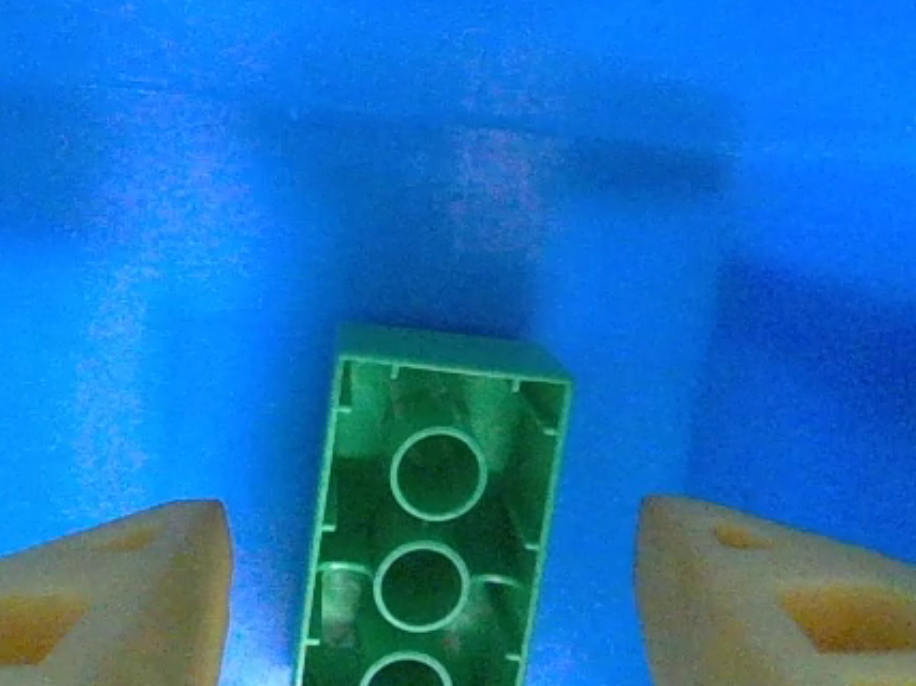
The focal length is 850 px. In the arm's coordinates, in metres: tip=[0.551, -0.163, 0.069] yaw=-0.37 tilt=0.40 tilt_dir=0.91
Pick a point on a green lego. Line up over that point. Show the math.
Green lego: pixel (447, 421)
Where the gripper would land: (410, 474)
Gap right in the image ~ 0.005 m
Gap up in the image ~ 0.007 m
Image right, in the arm's axes = (cos(yaw), sin(yaw)) = (cos(-0.37), sin(-0.37)) = (0.932, -0.362)
Image up, in the arm's axes = (-sin(yaw), cos(yaw)) = (0.362, 0.932)
Move = gap right * image right + gap up * image up = 0.005 * (0.932, -0.362) + 0.007 * (0.362, 0.932) = (0.007, 0.005) m
New position = tip + move = (0.551, -0.163) + (0.007, 0.005) = (0.558, -0.158) m
Length of the move = sqrt(0.007**2 + 0.005**2) = 0.009 m
Lined up before moving (within 0.02 m)? 0.009 < 0.02, so yes
